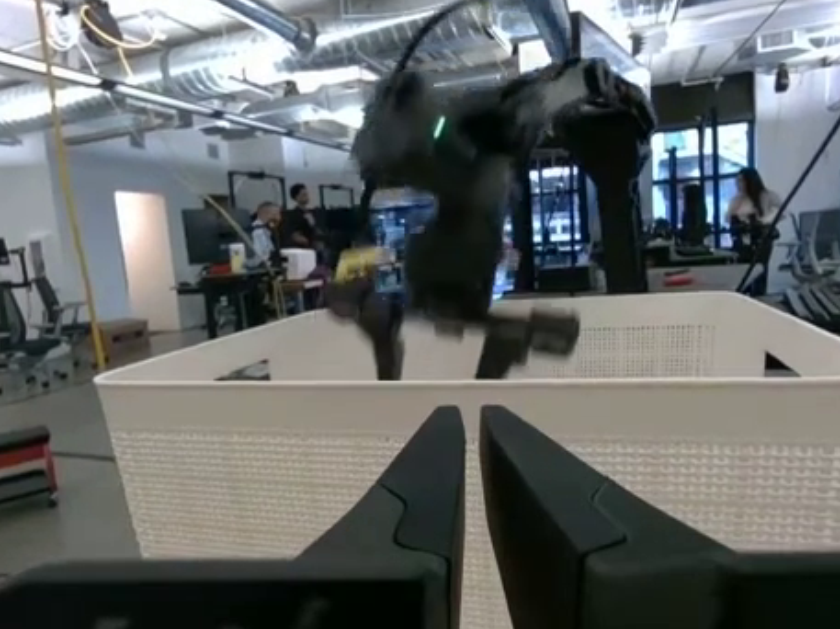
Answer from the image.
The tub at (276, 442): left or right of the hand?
left
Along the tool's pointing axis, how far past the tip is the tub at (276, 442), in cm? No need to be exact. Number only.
15
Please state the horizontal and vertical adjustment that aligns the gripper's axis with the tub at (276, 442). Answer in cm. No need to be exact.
7 to the left / 9 down
